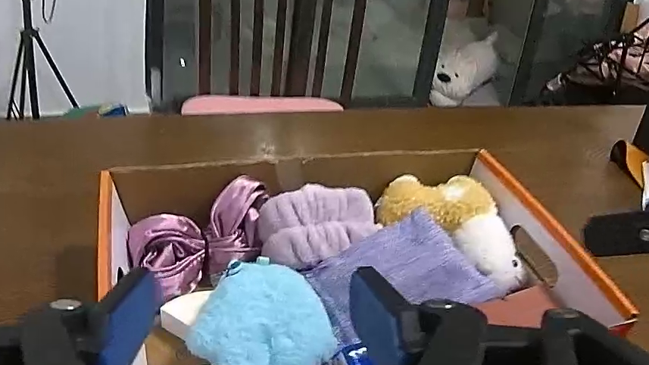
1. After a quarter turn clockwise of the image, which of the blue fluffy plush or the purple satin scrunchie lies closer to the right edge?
the purple satin scrunchie
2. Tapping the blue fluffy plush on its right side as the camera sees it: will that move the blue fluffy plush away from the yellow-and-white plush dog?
yes
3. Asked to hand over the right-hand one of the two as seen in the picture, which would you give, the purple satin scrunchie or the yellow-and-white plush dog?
the yellow-and-white plush dog
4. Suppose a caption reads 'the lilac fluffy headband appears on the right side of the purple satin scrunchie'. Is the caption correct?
yes
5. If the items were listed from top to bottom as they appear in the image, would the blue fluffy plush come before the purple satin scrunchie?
no
